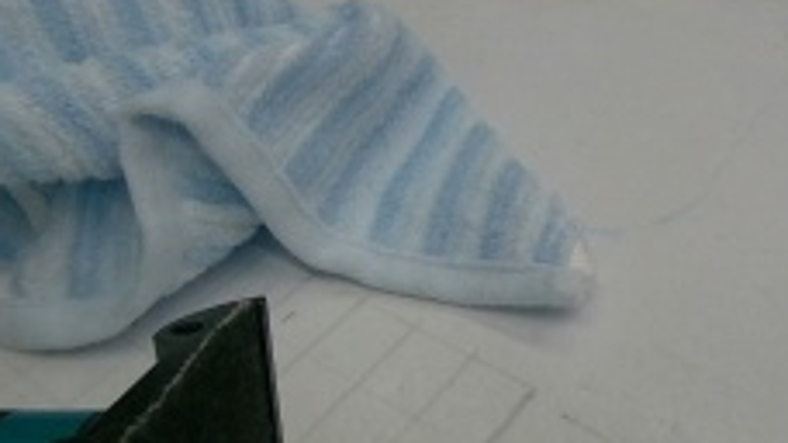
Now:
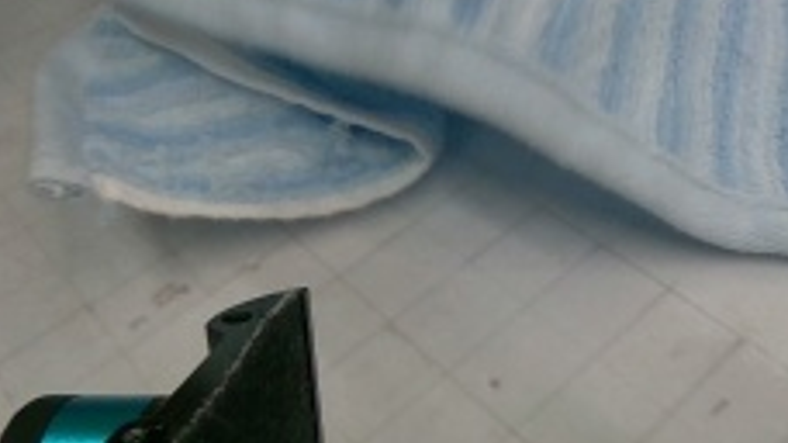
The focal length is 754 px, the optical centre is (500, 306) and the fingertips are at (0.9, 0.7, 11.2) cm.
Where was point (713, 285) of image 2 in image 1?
[304, 296]
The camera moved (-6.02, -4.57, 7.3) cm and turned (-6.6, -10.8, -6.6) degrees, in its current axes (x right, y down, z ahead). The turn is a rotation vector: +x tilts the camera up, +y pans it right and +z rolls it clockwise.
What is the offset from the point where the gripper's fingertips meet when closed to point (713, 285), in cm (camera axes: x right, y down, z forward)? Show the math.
In image 1: (304, 296)
Lens distortion: small
Corrected for the turn = (304, 296) rotated by (6.6, 10.8, 6.6) degrees = (456, 196)
Shift in x = 456 − 713 = -257 px
Pixels from centre = 456 − 500 = -44 px
Depth = (focal length × move right − pixels from centre × move ahead) ÷ shift = (754 × (-6.02) − (-44) × 7.3) ÷ (-257) = (-4539.08 − (-321.2)) ÷ (-257) = -4217.88 ÷ (-257) = 16.4 cm
Right of the camera = (x − centre x) × depth ÷ focal length = (713 − 500) × 16.4 ÷ 754 = 4.6 cm
Down from the camera = (y − centre y) × depth ÷ focal length = (285 − 306) × 16.4 ÷ 754 = -0.5 cm
Offset = (right, down, depth) − fingertips = (4.6, -0.5, 16.4) − (0.9, 0.7, 11.2) = (3.7, -1.2, 5.2) cm
Between the fingers? no
